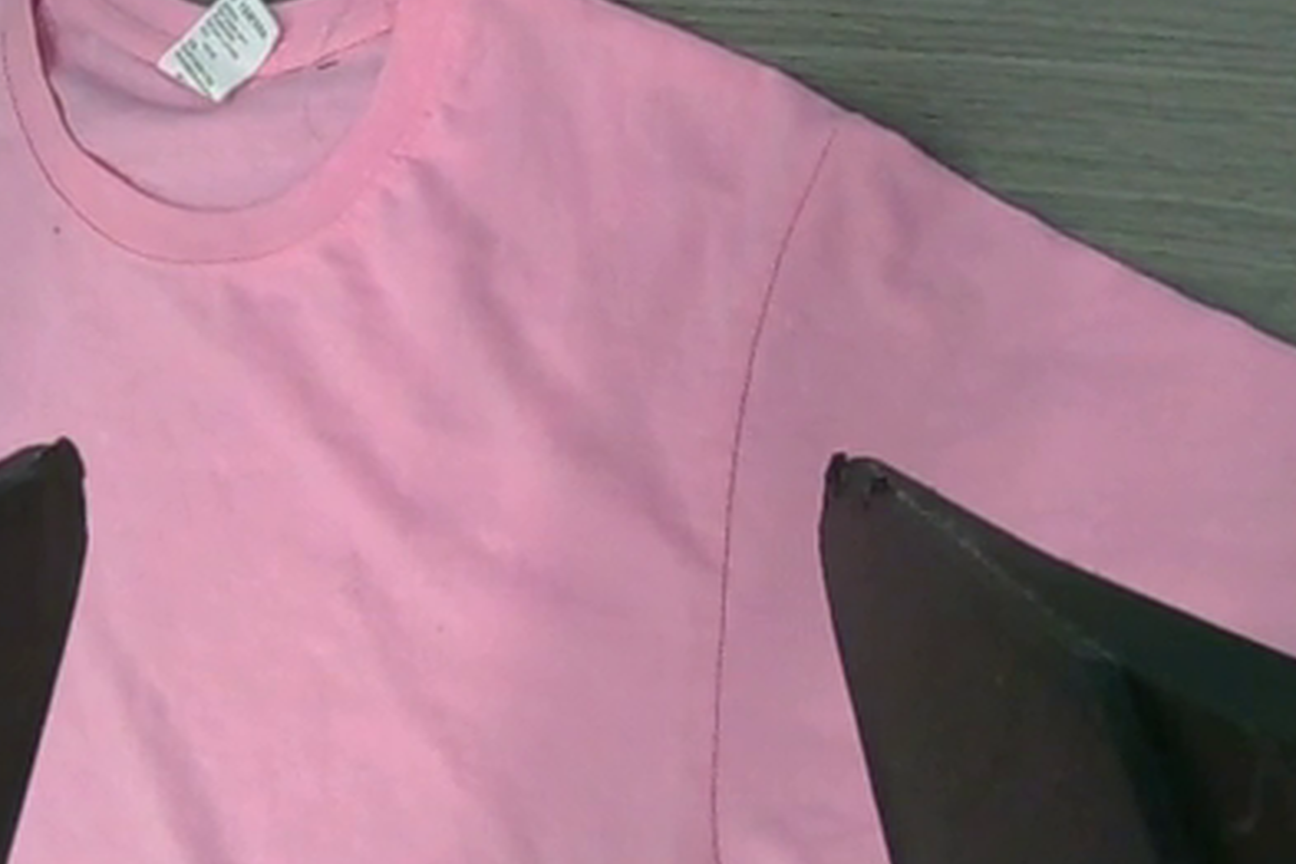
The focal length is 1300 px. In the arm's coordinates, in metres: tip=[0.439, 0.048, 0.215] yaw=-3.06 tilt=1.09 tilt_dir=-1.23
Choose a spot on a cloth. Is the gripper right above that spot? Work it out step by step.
Cloth: at (456, 354)
Spot straight below the gripper: (794, 515)
Error right in the image ≈ -0.093 m
Error up in the image ≈ 0.046 m
Image right, in the arm's axes = (cos(yaw), sin(yaw)) = (cos(-3.06), sin(-3.06)) = (-0.997, -0.082)
Image up, in the arm's axes = (-sin(yaw), cos(yaw)) = (0.082, -0.997)
Move = error right × image right + error up × image up = -0.093 × (-0.997, -0.082) + 0.046 × (0.082, -0.997) = (0.096, -0.038) m
Target = tip + move = (0.439, 0.048) + (0.096, -0.038) = (0.535, 0.010) m
Distance to move = √(0.096² + (-0.038)²) = 0.103 m
Lined up (within 0.02 m)? 0.103 ≥ 0.02, so no
